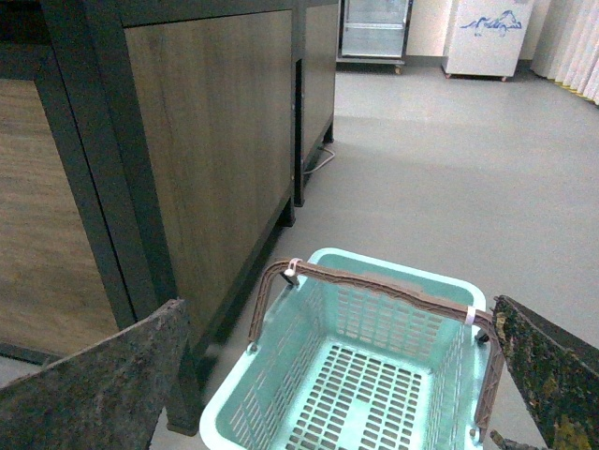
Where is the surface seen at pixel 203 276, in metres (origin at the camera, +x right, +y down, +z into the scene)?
(-0.141, 0.068, 0.551)

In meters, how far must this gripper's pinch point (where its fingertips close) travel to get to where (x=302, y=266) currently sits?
0.346

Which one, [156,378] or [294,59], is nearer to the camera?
[156,378]

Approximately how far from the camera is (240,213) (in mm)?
677

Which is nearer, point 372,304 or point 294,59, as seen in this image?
point 372,304

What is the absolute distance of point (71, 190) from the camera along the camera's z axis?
37.9 centimetres

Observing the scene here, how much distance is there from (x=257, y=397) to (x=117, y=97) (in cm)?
39.3

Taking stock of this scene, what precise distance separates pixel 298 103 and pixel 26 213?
0.742 metres

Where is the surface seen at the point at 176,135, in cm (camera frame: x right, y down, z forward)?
(-14.1, -10.9, 42.8)

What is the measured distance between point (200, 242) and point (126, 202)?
0.564 ft

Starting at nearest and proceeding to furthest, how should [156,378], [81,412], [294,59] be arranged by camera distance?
[81,412]
[156,378]
[294,59]

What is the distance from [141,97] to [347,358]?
0.555m

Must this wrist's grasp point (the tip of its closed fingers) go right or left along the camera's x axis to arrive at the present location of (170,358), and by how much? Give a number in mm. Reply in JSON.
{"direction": "left", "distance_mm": 40}

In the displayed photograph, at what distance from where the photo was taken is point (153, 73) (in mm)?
368

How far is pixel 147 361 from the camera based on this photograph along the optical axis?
7.8cm

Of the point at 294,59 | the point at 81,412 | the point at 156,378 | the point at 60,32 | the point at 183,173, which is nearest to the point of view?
the point at 81,412

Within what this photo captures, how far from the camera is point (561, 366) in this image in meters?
0.076

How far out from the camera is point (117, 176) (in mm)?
347

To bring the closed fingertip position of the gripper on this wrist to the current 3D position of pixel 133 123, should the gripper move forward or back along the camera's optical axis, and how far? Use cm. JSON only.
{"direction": "forward", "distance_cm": 24.2}

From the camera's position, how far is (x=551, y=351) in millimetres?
78

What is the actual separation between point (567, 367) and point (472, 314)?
13.38 inches

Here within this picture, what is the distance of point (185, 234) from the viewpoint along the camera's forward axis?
0.477 m

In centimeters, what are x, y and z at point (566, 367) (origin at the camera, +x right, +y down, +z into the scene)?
(5.4, 2.8, 7.5)

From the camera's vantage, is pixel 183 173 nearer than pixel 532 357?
No

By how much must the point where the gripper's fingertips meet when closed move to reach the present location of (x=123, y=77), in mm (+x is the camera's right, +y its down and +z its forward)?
(-162, -154, 222)

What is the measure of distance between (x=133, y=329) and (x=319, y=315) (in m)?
0.620

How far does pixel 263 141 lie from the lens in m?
0.759
